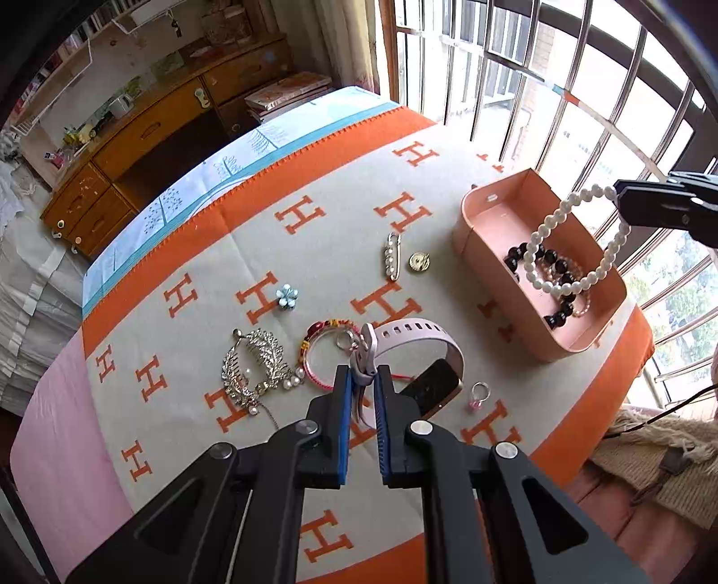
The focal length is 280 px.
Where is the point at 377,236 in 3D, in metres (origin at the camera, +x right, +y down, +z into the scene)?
(0.020, -0.070, 0.277)

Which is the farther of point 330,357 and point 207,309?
point 207,309

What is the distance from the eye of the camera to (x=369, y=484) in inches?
7.59

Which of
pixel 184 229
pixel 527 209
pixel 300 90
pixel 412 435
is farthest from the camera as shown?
pixel 300 90

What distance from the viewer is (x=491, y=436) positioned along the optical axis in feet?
0.639

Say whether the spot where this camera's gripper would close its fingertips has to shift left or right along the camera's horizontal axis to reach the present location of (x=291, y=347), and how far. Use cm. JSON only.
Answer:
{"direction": "left", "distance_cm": 6.0}

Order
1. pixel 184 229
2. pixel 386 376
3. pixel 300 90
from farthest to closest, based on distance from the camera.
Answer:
pixel 300 90 > pixel 184 229 > pixel 386 376

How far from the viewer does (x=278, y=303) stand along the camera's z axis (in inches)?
9.67

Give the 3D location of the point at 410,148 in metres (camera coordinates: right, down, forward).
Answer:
(0.072, -0.212, 0.326)

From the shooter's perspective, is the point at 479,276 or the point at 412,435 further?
the point at 479,276

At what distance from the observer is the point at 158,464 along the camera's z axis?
0.682ft

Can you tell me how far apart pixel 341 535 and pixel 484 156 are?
0.464 metres

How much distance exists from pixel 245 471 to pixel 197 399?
220 mm

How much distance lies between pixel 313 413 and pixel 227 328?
0.674 feet

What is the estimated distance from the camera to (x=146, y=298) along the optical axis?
0.942 feet

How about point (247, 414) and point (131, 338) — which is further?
point (131, 338)

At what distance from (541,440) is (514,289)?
0.139 m

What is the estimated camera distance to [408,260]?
263 mm

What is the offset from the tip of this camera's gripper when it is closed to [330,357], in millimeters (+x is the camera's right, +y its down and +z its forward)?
(-23, 11, 106)

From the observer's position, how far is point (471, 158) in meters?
0.310

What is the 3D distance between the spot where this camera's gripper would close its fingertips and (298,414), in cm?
11.9

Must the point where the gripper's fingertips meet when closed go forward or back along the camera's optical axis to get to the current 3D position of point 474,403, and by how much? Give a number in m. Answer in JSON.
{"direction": "forward", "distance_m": 0.077}

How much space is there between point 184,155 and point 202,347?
982mm

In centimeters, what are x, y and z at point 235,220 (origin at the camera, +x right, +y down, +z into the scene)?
(-15.2, -10.6, 31.1)

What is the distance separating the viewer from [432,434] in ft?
0.242

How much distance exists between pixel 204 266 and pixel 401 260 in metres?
0.226

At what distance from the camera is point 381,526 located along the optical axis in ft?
0.579
